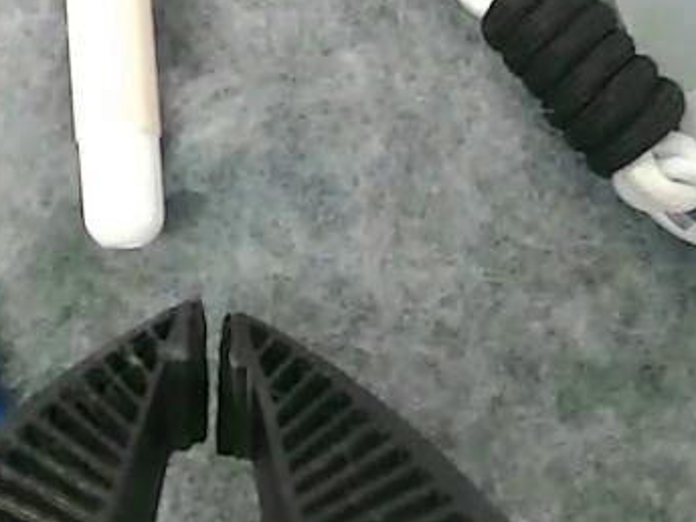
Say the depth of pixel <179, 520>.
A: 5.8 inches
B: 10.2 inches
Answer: A
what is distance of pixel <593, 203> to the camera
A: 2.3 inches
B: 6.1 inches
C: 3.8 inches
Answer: B
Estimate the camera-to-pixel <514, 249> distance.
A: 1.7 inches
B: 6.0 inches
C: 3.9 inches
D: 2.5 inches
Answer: B
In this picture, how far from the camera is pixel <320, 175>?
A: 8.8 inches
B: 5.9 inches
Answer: B
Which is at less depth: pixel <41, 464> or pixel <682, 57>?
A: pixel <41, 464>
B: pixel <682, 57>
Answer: A
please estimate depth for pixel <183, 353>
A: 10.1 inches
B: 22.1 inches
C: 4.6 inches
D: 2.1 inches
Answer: C
